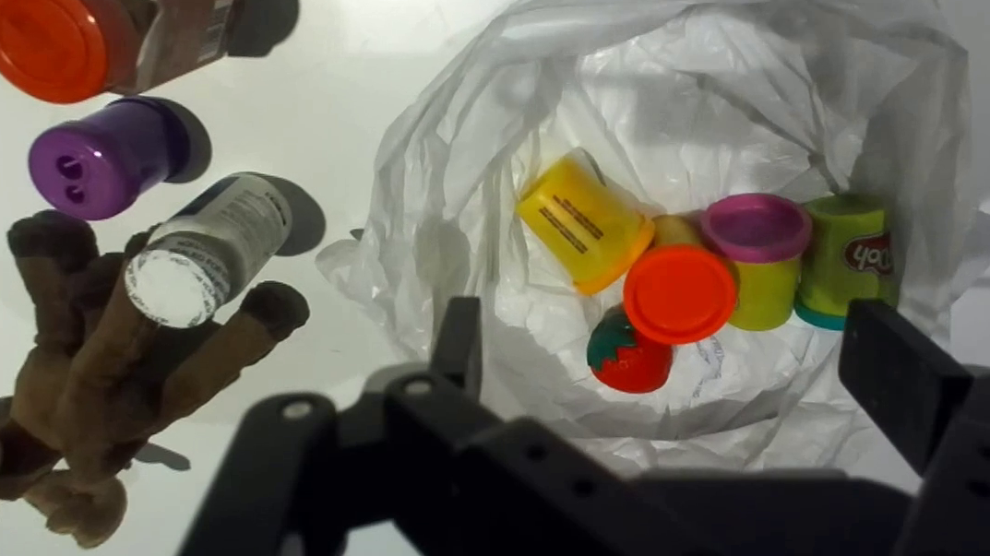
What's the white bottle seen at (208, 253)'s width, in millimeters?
43 mm

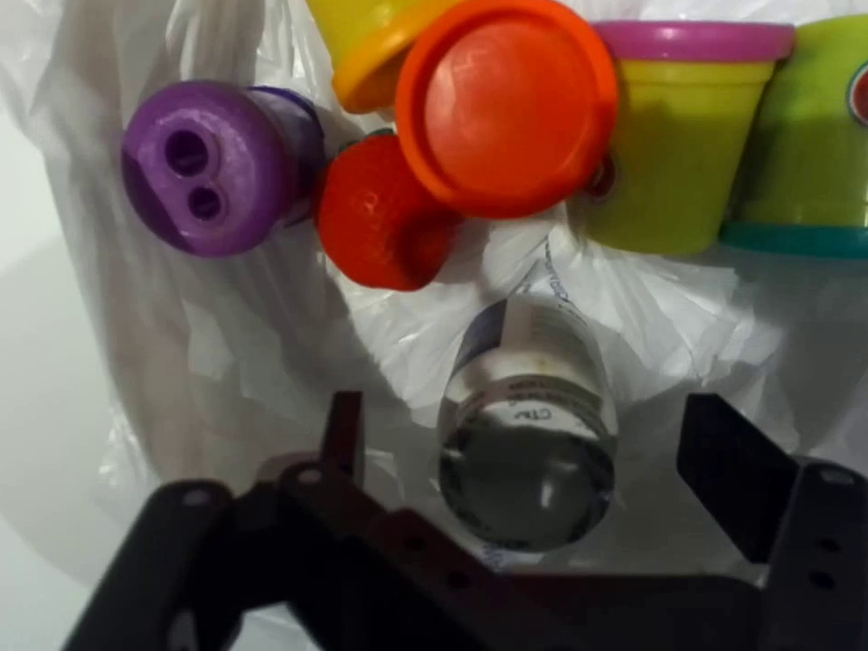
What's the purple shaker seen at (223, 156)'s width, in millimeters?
55 mm

